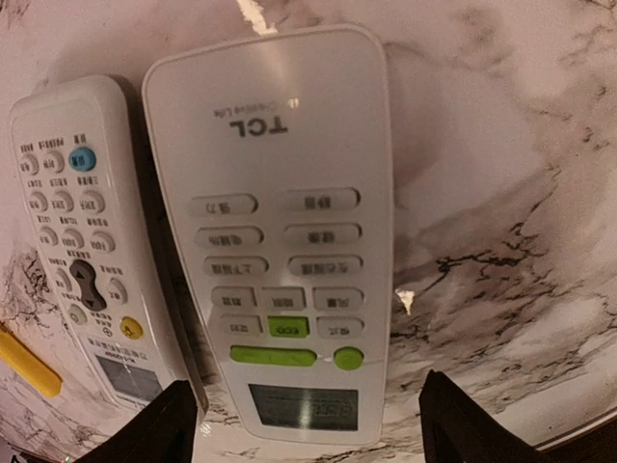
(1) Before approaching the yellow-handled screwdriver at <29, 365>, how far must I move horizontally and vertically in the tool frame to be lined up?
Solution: 18.5 cm to the left, then 6.5 cm down
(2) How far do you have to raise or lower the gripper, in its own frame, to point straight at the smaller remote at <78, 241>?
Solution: 4.9 cm up
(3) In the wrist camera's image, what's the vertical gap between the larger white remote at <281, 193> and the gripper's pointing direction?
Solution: 6.2 cm up
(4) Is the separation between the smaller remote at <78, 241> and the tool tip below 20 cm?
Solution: yes
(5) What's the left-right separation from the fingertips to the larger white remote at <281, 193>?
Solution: 0.7 cm to the left
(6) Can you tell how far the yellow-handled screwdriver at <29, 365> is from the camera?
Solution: 15.9 cm
